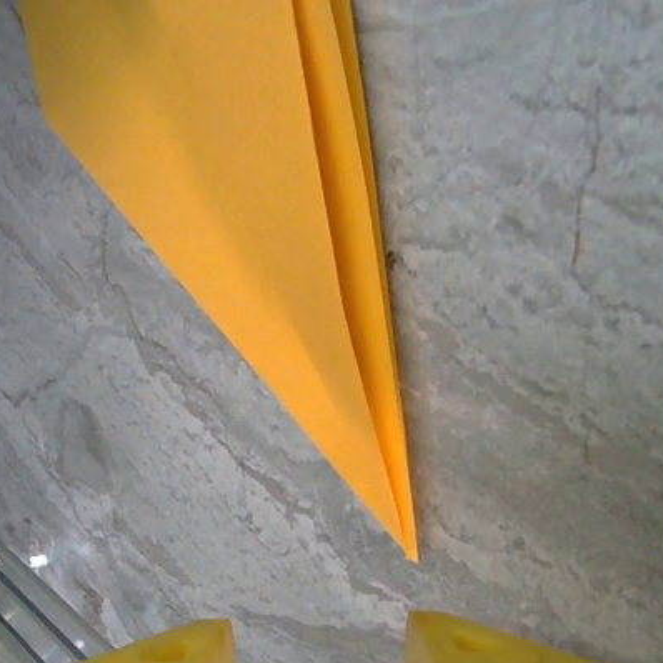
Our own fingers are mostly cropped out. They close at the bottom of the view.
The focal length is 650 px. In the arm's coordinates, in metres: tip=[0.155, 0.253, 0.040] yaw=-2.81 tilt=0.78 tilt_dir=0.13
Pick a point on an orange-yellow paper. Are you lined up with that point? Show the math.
Orange-yellow paper: pixel (214, 115)
Going straight down, the gripper lands at: (430, 570)
Error right in the picture: about -0.045 m
Error up in the picture: about 0.077 m
Picture right, in the arm's axes = (cos(yaw), sin(yaw)) = (cos(-2.81), sin(-2.81)) = (-0.946, -0.326)
Picture up, in the arm's axes = (-sin(yaw), cos(yaw)) = (0.326, -0.946)
Move = error right * picture right + error up * picture up = -0.045 * (-0.946, -0.326) + 0.077 * (0.326, -0.946) = (0.068, -0.058) m
New position = tip + move = (0.155, 0.253) + (0.068, -0.058) = (0.223, 0.195) m
Length of the move = sqrt(0.068^2 + (-0.058)^2) = 0.089 m
Lined up (within 0.02 m)? 0.089 >= 0.02, so no
